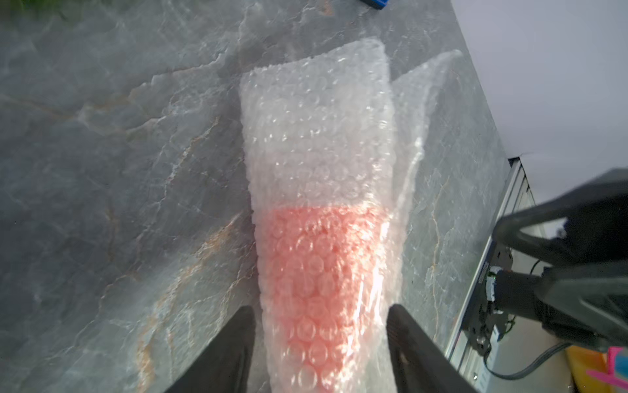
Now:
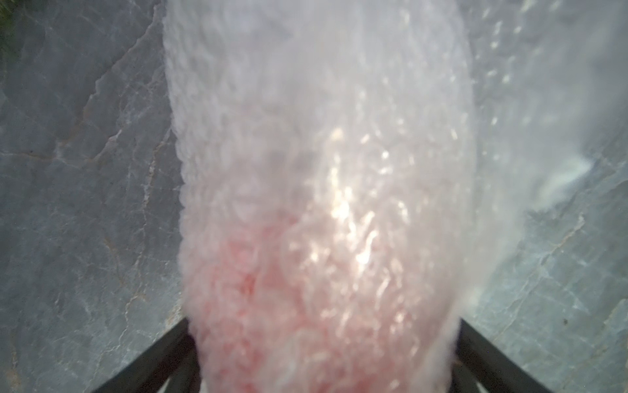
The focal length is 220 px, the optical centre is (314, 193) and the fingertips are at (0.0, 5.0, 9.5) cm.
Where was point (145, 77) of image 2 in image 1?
[200, 89]
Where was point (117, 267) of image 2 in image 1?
[112, 240]
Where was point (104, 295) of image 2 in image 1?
[77, 275]
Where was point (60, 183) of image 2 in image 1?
[70, 142]
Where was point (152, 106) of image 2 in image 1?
[200, 109]
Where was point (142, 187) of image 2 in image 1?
[171, 165]
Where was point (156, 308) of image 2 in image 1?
[147, 289]
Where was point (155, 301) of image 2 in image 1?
[148, 280]
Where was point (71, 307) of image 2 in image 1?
[9, 294]
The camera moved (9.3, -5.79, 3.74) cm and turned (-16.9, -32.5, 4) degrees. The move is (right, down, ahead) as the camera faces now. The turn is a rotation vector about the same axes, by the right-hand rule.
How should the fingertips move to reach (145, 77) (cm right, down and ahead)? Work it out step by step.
Match in image 1: (200, 89)
Lens distortion: small
Without the rotation = (200, 89) rotated by (16.9, 32.5, -4) degrees = (317, 20)
Parallax in x = 317 − 145 = 172 px
Pixels from centre = 317 − 314 = 3 px
Depth = (focal length × move right − pixels from centre × move ahead) / parallax = (220 × 9.3 − 3 × 3.74) / 172 = (2046 − 11.22) / 172 = 2034.78 / 172 = 11.8 cm
Right of the camera ≈ -9.1 cm
Down from the camera ≈ -5.9 cm
Offset = (right, down, depth) − fingertips = (-9.1, -5.9, 11.8) − (0.0, 5.0, 9.5) = (-9.1, -10.9, 2.3) cm
Would the fingertips close on that exact spot? no
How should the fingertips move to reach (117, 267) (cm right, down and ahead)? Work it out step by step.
Match in image 1: (112, 240)
Lens distortion: small
Without the rotation = (112, 240) rotated by (16.9, 32.5, -4) degrees = (278, 176)
Parallax in x = 278 − 117 = 161 px
Pixels from centre = 278 − 314 = -36 px
Depth = (focal length × move right − pixels from centre × move ahead) / parallax = (220 × 9.3 − (-36) × 3.74) / 161 = (2046 − (-134.64)) / 161 = 2180.64 / 161 = 13.5 cm
Right of the camera ≈ -12.1 cm
Down from the camera ≈ 4.2 cm
Offset = (right, down, depth) − fingertips = (-12.1, 4.2, 13.5) − (0.0, 5.0, 9.5) = (-12.1, -0.8, 4.0) cm
Would the fingertips close on that exact spot? no
